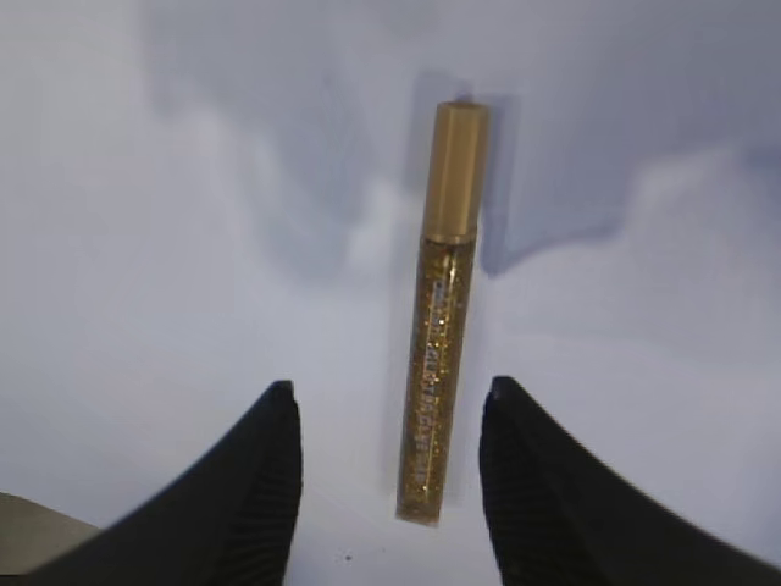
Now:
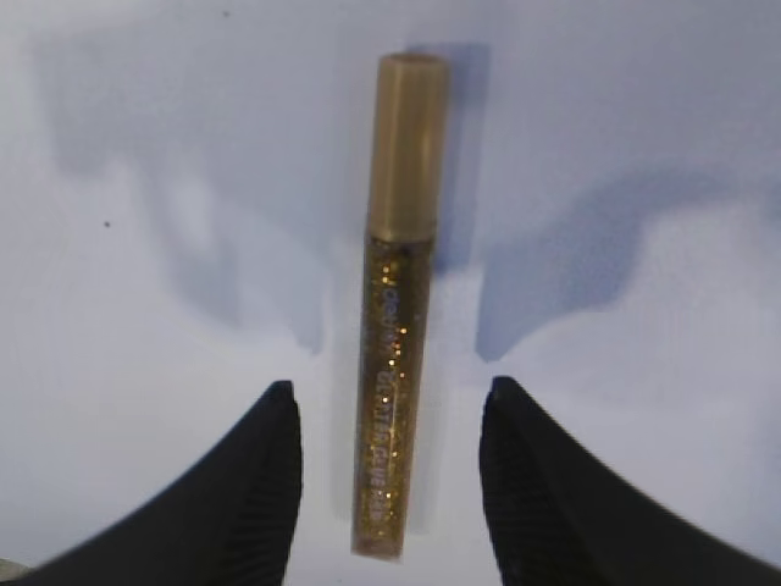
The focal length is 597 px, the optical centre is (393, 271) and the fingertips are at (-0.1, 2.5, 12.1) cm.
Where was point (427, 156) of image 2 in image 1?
[471, 179]
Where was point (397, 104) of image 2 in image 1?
[449, 137]
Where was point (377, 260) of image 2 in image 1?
[429, 258]
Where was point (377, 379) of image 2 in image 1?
[425, 356]
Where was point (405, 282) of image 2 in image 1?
[451, 276]
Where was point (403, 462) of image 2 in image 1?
[443, 431]
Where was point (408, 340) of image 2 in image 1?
[451, 325]
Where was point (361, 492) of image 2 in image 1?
[407, 457]
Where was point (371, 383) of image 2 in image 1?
[420, 360]
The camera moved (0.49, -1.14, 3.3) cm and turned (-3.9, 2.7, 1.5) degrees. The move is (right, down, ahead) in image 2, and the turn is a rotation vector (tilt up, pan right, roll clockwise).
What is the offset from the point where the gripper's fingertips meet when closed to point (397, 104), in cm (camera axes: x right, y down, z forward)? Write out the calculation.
Match in image 1: (449, 137)
Lens distortion: small
Corrected for the turn = (449, 137) rotated by (3.9, -2.7, -1.5) degrees = (417, 93)
Shift in x = 417 - 397 = 20 px
Pixels from centre = 417 - 393 = 24 px
Depth = (focal length * move right - pixels from centre * move ahead) / shift = (597 * 0.49 - 24 * 3.3) / 20 = (292.53 - 79.2) / 20 = 213.33 / 20 = 10.7 cm
Right of the camera = (x - centre x) * depth / focal length = (397 - 393) * 10.7 / 597 = 0.1 cm
Down from the camera = (y - centre y) * depth / focal length = (104 - 271) * 10.7 / 597 = -3.0 cm
Offset = (right, down, depth) - fingertips = (0.1, -3.0, 10.7) - (-0.1, 2.5, 12.1) = (0.2, -5.5, -1.4) cm
If I closed now, would that point be between the fingertips? no
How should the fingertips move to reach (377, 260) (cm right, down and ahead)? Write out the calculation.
Match in image 1: (429, 258)
Lens distortion: small
Corrected for the turn = (429, 258) rotated by (3.9, -2.7, -1.5) degrees = (400, 217)
Shift in y = 217 - 260 = -43 px
Pixels from centre = 217 - 271 = -54 px
Depth = (focal length * move down - pixels from centre * move ahead) / shift = (597 * (-1.14) - (-54) * 3.3) / (-43) = (-680.58 - (-178.2)) / (-43) = -502.38 / (-43) = 11.7 cm
Right of the camera = (x - centre x) * depth / focal length = (377 - 393) * 11.7 / 597 = -0.3 cm
Down from the camera = (y - centre y) * depth / focal length = (260 - 271) * 11.7 / 597 = -0.2 cm
Offset = (right, down, depth) - fingertips = (-0.3, -0.2, 11.7) - (-0.1, 2.5, 12.1) = (-0.2, -2.7, -0.4) cm
If I closed now, would that point be between the fingertips? no
